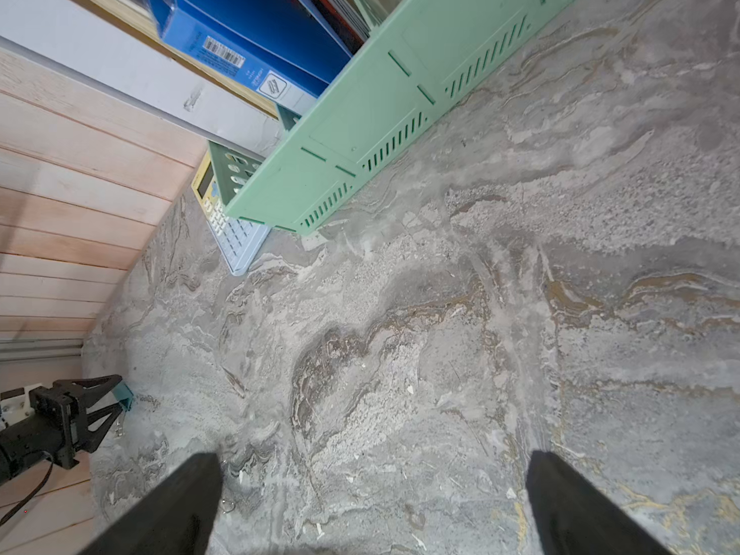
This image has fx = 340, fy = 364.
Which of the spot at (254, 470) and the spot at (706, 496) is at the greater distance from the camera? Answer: spot at (254, 470)
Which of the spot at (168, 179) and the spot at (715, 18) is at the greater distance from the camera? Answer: spot at (168, 179)
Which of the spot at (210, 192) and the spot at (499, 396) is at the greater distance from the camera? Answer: spot at (210, 192)
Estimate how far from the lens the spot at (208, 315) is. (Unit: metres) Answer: 0.440
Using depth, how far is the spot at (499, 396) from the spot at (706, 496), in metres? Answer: 0.101
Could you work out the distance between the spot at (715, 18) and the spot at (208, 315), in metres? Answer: 0.499
